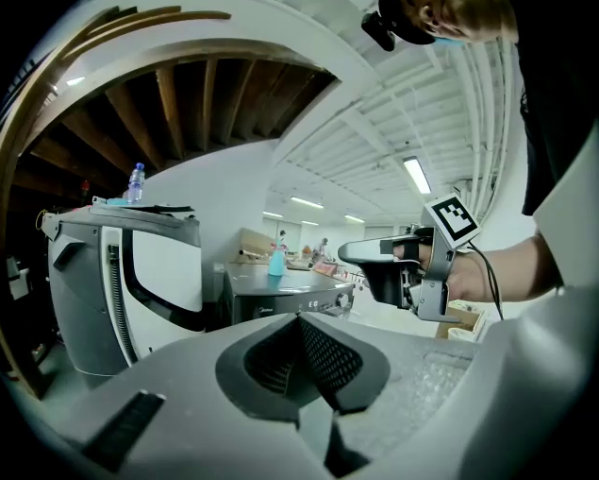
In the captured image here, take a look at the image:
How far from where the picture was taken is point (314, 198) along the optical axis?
4.716 m

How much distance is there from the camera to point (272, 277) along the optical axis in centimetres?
68.8

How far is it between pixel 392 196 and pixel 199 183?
4.167 m

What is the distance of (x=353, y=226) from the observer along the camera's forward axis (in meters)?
5.678

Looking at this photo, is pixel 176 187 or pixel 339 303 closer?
pixel 339 303

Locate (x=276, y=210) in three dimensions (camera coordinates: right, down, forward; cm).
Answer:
(-91.5, -120.4, 561.0)

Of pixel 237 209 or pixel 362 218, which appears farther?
pixel 362 218

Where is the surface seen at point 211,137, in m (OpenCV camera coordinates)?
(-1.038, -1.216, 1.298)

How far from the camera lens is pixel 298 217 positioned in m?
5.585

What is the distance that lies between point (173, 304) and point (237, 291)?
10.71 inches

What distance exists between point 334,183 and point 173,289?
12.137 ft

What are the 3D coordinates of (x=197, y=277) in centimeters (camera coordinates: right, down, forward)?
(-44.5, 16.4, 53.1)

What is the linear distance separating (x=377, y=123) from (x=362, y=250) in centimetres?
217.0

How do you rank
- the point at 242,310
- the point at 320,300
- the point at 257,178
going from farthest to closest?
the point at 257,178
the point at 320,300
the point at 242,310

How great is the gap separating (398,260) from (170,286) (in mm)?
650

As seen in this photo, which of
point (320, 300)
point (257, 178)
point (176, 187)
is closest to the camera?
point (320, 300)

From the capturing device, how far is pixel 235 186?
1702 mm

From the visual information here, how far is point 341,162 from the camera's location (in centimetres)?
249.6

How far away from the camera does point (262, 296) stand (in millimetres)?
453

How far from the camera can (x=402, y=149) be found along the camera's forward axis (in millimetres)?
1695

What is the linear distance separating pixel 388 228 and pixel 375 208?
1.343 metres

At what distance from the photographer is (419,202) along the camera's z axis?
10.505 feet
